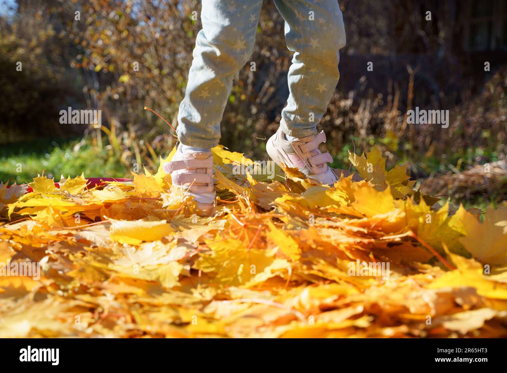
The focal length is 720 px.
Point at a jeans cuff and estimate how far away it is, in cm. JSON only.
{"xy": [197, 142], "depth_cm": 160.0}
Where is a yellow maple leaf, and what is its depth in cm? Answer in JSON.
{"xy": [240, 263], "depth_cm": 125.1}
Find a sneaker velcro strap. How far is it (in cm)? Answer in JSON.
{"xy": [187, 164], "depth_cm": 158.8}
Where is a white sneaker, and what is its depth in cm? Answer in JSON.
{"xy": [302, 155], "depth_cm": 169.0}
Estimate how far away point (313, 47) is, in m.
1.615
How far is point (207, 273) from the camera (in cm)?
127.2
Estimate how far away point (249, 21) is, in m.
1.556
